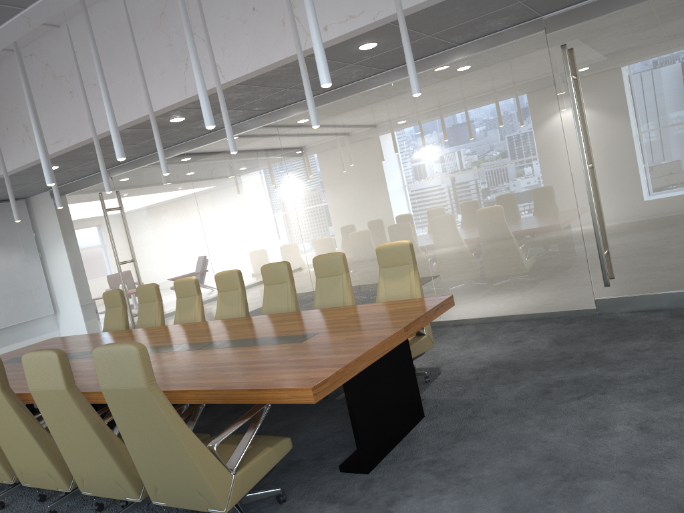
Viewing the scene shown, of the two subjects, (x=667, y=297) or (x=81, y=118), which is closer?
(x=667, y=297)

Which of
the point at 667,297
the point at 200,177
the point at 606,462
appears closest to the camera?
the point at 606,462

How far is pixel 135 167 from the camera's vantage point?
10.7 m

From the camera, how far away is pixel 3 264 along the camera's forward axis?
12.0 meters

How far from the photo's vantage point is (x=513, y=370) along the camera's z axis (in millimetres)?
5720

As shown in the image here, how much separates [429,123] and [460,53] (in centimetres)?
92

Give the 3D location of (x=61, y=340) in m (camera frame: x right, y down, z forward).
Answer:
(-3.98, 1.19, 8.40)

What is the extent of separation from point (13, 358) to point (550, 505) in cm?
687

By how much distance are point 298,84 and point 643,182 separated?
13.8 ft

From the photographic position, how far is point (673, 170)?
20.9 ft

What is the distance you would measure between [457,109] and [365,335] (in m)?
4.00

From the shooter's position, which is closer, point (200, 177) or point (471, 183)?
point (471, 183)

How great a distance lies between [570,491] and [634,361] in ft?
7.38

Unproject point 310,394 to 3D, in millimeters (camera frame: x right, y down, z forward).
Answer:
(-184, 815, 3500)

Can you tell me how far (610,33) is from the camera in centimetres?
643

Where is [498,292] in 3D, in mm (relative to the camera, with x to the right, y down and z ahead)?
(2008, 458, 7593)

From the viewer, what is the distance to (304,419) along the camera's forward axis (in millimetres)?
5639

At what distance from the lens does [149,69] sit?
707 centimetres

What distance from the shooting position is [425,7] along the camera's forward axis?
17.6 feet

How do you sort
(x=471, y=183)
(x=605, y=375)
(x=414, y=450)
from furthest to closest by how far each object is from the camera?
(x=471, y=183) → (x=605, y=375) → (x=414, y=450)

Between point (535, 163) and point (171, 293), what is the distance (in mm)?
6841

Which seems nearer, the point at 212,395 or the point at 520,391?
the point at 212,395

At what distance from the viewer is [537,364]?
18.8 ft
